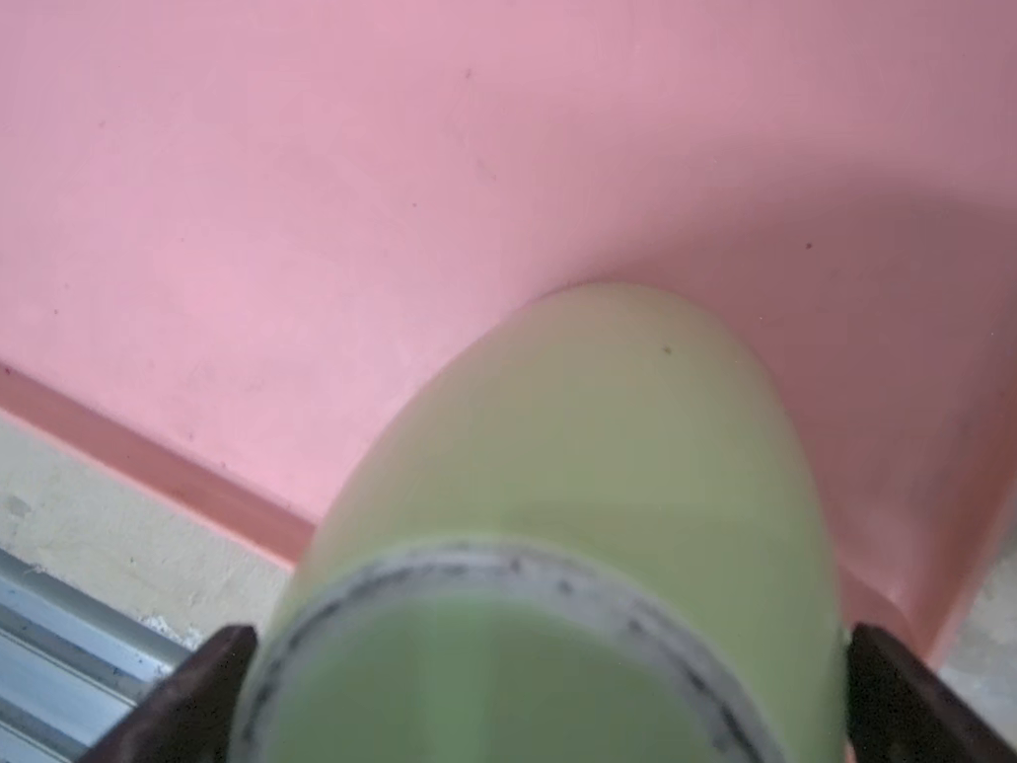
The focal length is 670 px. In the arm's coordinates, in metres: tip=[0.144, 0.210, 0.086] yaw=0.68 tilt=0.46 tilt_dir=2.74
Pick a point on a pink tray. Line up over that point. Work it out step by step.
Pink tray: at (224, 43)
Going straight down, the gripper lands at: (545, 677)
Error right in the picture ≈ -0.101 m
Error up in the picture ≈ 0.107 m
Picture right, in the arm's axes = (cos(yaw), sin(yaw)) = (cos(0.68), sin(0.68)) = (0.778, 0.629)
Picture up, in the arm's axes = (-sin(yaw), cos(yaw)) = (-0.629, 0.778)
Move = error right × picture right + error up × picture up = -0.101 × (0.778, 0.629) + 0.107 × (-0.629, 0.778) = (-0.146, 0.020) m
Target = tip + move = (0.144, 0.210) + (-0.146, 0.020) = (-0.002, 0.230) m
Distance to move = √((-0.146)² + 0.020²) = 0.147 m
Already lined up (within 0.02 m)? 0.147 ≥ 0.02, so no
